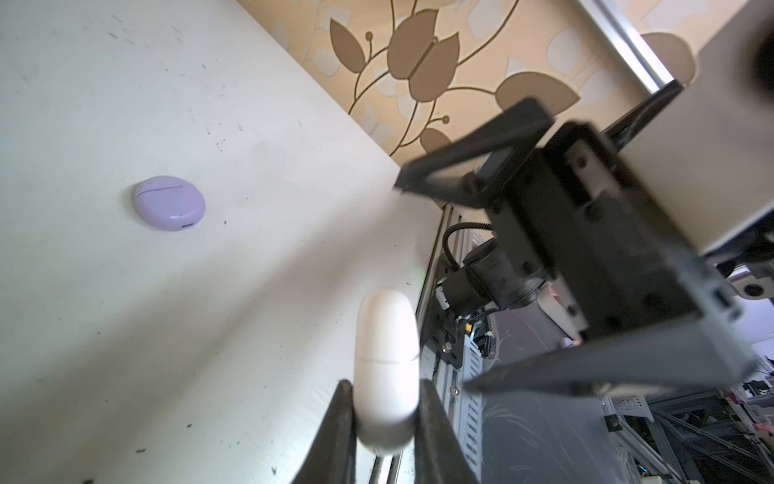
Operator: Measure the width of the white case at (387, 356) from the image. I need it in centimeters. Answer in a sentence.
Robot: The breadth of the white case at (387, 356) is about 1.9 cm.
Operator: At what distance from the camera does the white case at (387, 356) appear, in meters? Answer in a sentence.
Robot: The depth of the white case at (387, 356) is 0.079 m.
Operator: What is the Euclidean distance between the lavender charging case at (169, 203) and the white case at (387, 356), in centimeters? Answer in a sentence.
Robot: The actual distance between the lavender charging case at (169, 203) and the white case at (387, 356) is close to 25.0 cm.
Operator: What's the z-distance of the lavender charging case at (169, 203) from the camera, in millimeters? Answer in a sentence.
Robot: From where the picture was taken, the lavender charging case at (169, 203) is about 232 mm away.
